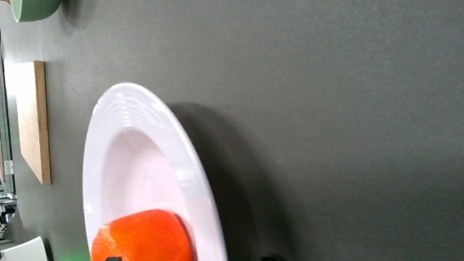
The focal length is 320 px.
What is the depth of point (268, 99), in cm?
15.7
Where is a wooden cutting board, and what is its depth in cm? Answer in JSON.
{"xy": [25, 77], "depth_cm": 67.1}
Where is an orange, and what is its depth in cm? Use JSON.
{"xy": [150, 239], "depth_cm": 19.7}
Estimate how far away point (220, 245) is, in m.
0.138
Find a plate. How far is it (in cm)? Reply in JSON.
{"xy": [141, 163], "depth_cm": 24.9}
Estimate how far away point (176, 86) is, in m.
0.223
